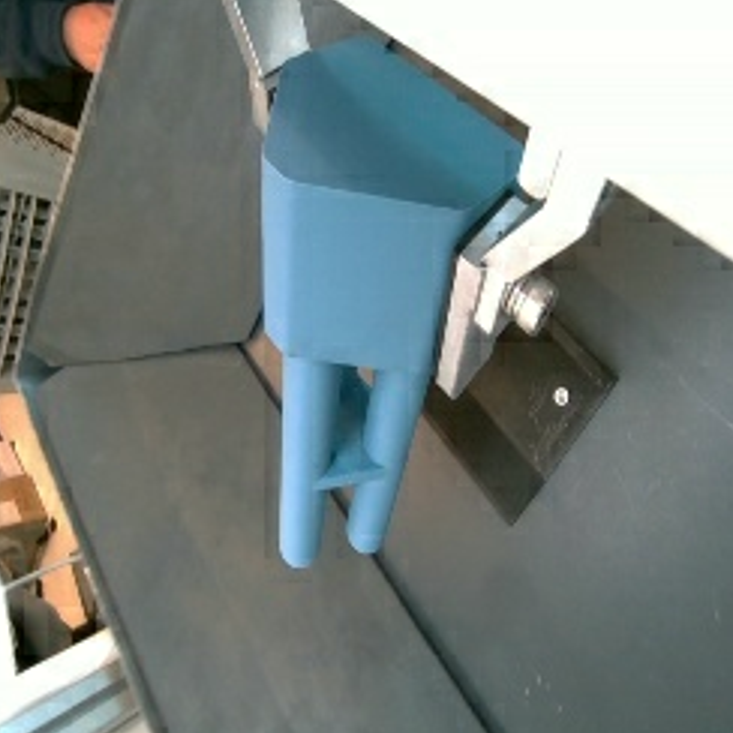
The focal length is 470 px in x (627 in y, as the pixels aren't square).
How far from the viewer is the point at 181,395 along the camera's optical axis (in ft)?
1.632

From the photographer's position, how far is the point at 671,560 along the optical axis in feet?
1.064

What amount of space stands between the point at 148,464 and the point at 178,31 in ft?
1.006

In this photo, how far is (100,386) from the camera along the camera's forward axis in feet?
1.640

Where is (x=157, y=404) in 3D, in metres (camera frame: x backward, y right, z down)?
(-0.493, -0.223, 0.030)

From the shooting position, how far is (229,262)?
0.482 metres

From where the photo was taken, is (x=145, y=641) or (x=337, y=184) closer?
(x=337, y=184)

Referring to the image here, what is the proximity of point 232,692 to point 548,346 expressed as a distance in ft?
1.079

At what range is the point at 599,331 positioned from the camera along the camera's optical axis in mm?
346

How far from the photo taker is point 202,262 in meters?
0.480

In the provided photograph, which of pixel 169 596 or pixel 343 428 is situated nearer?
pixel 343 428

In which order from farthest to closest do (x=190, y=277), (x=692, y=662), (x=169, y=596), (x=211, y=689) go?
(x=190, y=277) → (x=169, y=596) → (x=211, y=689) → (x=692, y=662)

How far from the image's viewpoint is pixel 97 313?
48.9cm

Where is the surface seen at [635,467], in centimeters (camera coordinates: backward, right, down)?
(-33.5, 19.0, 5.3)

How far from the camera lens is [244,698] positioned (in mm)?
382

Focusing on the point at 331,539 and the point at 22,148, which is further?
the point at 22,148

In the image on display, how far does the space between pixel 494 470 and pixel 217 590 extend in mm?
255

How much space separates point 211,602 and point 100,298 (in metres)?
0.265

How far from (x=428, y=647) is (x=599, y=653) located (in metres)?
0.133

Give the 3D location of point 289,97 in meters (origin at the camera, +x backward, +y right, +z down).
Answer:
(-0.127, -0.021, -0.055)

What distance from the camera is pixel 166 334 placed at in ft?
1.658

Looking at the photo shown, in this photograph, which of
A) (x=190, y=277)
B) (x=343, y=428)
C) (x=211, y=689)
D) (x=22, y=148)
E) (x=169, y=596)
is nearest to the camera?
(x=343, y=428)

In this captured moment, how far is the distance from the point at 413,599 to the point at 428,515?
0.201ft
